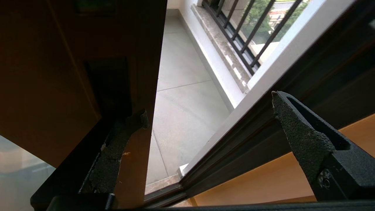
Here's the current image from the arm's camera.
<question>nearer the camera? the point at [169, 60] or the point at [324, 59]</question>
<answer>The point at [324, 59].</answer>
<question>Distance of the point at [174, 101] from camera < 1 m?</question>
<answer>No.</answer>
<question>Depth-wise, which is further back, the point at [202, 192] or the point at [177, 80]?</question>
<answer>The point at [177, 80].</answer>
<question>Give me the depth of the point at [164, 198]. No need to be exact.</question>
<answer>1.1 m.</answer>
